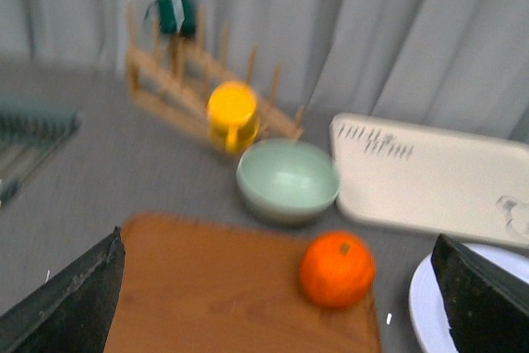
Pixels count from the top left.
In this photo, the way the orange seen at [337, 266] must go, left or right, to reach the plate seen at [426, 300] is right.
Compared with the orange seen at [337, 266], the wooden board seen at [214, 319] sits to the left in the photo.
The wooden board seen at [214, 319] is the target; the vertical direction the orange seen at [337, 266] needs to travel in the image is down.
